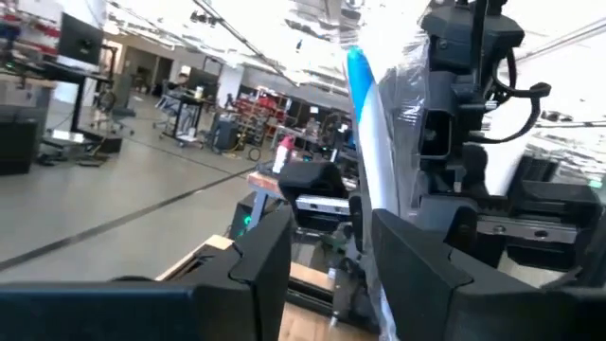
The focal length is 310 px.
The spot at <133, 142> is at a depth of 500 cm.
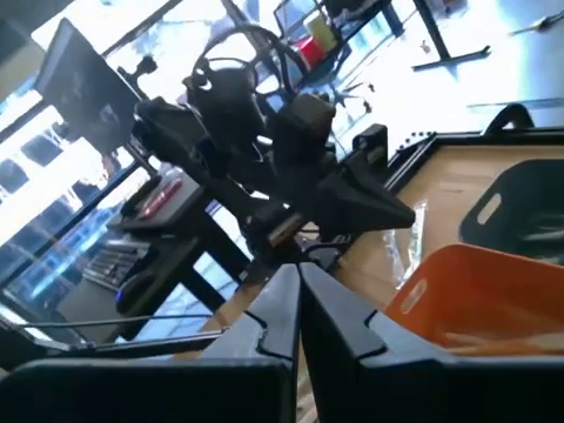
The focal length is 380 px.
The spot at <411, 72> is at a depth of 346 cm.
